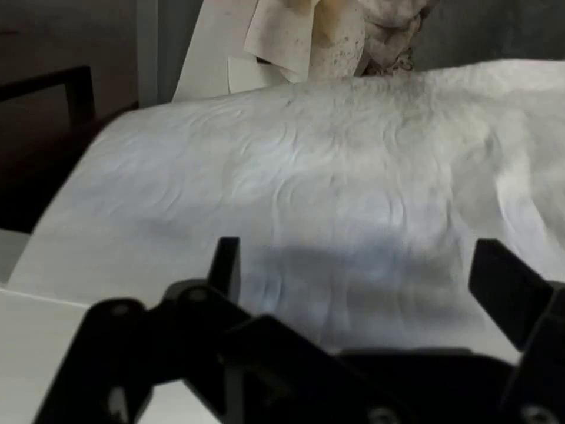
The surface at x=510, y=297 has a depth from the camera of 135 millimetres.
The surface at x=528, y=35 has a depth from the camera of 386 millimetres.
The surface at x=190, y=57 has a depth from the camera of 474 millimetres.
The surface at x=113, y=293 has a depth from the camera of 172 millimetres.
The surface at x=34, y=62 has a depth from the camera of 605 millimetres.
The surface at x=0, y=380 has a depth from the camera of 196 millimetres.
